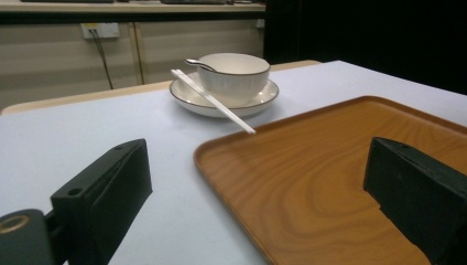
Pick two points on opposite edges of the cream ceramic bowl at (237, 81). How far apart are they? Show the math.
True size ≈ 9.9 cm
Edge pixels: (201, 80), (267, 80)
Size in the image = 267 − 201 = 66 px
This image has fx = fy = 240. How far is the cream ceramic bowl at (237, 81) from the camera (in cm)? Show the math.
Distance from the camera = focal length × true size ÷ size in the image = 240 × 9.9 ÷ 66 = 36.0 cm
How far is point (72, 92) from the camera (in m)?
1.331
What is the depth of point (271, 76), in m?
0.554
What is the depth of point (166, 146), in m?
0.300
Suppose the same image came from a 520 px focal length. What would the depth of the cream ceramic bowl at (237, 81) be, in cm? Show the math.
Distance from the camera = focal length × true size ÷ size in the image = 520 × 9.9 ÷ 66 = 78.0 cm
